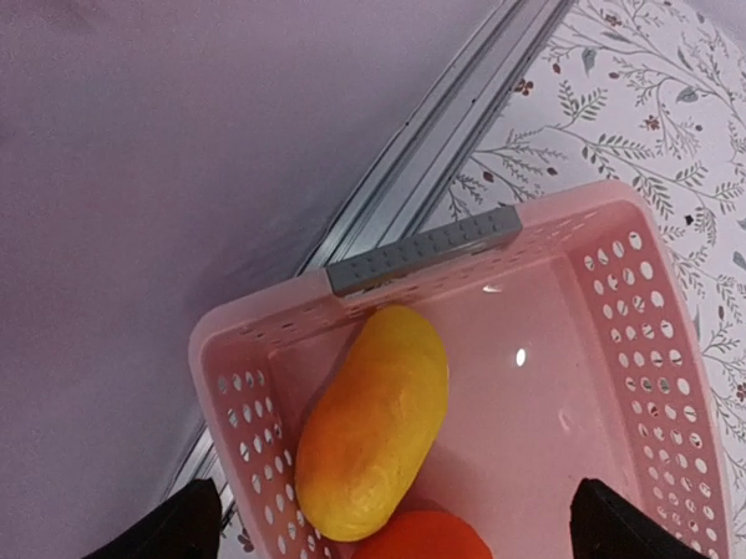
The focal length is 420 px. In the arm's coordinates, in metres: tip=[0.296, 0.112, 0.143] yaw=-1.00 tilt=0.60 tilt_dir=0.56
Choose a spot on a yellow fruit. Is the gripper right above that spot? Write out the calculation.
Yellow fruit: pixel (371, 428)
Going straight down, the gripper lands at: (394, 442)
Error right in the picture ≈ -0.010 m
Error up in the picture ≈ 0.006 m
Picture right, in the arm's axes = (cos(yaw), sin(yaw)) = (cos(-1.00), sin(-1.00)) = (0.540, -0.841)
Picture up, in the arm's axes = (-sin(yaw), cos(yaw)) = (0.841, 0.540)
Move = error right * picture right + error up * picture up = -0.010 * (0.540, -0.841) + 0.006 * (0.841, 0.540) = (0.000, 0.012) m
Goal = tip + move = (0.296, 0.112) + (0.000, 0.012) = (0.296, 0.124) m
Distance to move = sqrt(0.000^2 + 0.012^2) = 0.012 m
Lined up (within 0.02 m)? 0.012 < 0.02, so yes
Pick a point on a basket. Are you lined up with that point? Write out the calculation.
Basket: pixel (552, 301)
Going straight down, the gripper lands at: (394, 442)
Error right in the picture ≈ 0.094 m
Error up in the picture ≈ 0.069 m
Picture right, in the arm's axes = (cos(yaw), sin(yaw)) = (cos(-1.00), sin(-1.00)) = (0.540, -0.841)
Picture up, in the arm's axes = (-sin(yaw), cos(yaw)) = (0.841, 0.540)
Move = error right * picture right + error up * picture up = 0.094 * (0.540, -0.841) + 0.069 * (0.841, 0.540) = (0.109, -0.042) m
Goal = tip + move = (0.296, 0.112) + (0.109, -0.042) = (0.405, 0.070) m
Distance to move = sqrt(0.109^2 + (-0.042)^2) = 0.117 m
Lined up (within 0.02 m)? 0.117 >= 0.02, so no
